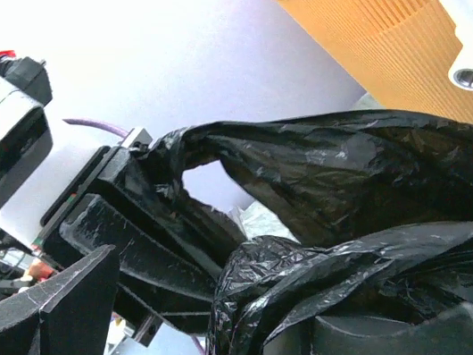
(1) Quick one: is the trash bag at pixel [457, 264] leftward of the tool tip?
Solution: no
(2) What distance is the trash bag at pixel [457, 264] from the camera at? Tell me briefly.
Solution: The trash bag at pixel [457, 264] sits about 3.7 inches away.
